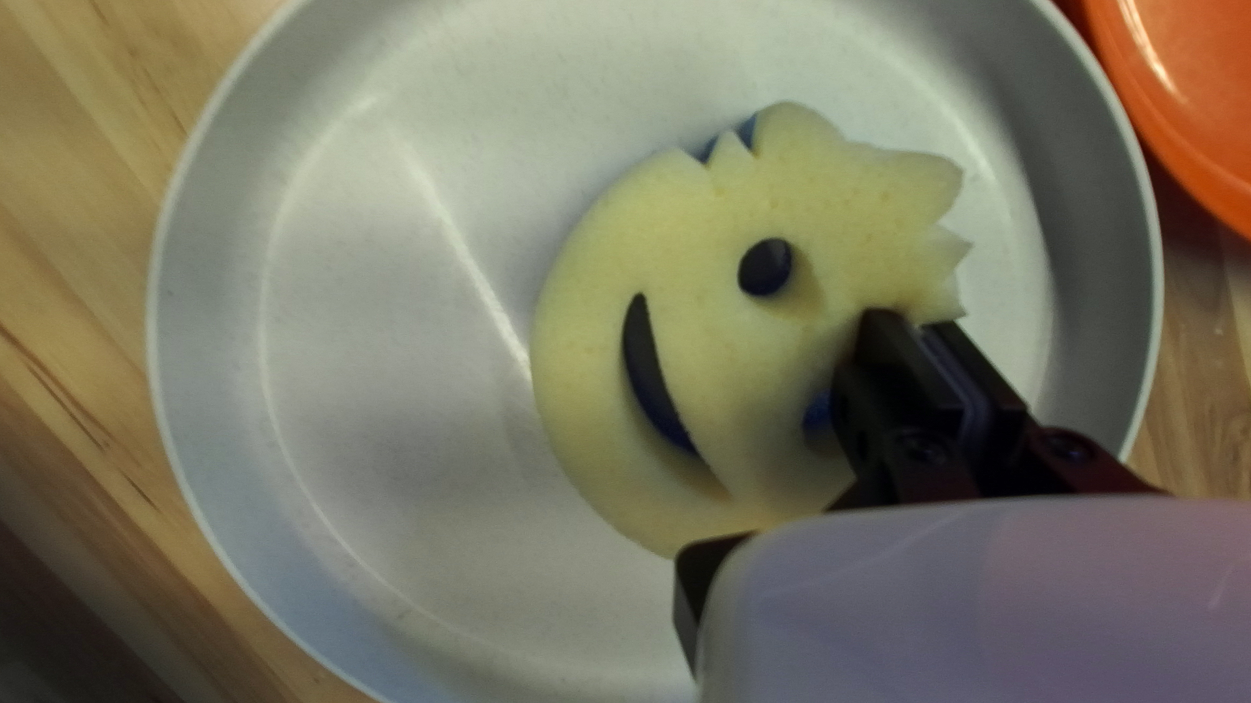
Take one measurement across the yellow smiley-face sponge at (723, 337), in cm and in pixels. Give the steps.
True size ≈ 10.3 cm
Edge pixels: (604, 518), (853, 141)
Size in the image = sqrt((853 - 604)^2 + (518 - 141)^2) = 452 px
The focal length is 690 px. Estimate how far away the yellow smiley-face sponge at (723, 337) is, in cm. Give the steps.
Depth = focal length * true size / size in the image = 690 * 10.3 / 452 = 15.7 cm
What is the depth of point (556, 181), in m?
0.178
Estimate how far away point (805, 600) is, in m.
0.070
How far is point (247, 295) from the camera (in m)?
0.185
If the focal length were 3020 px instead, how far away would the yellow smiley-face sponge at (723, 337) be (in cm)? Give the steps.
Depth = focal length * true size / size in the image = 3020 * 10.3 / 452 = 68.8 cm
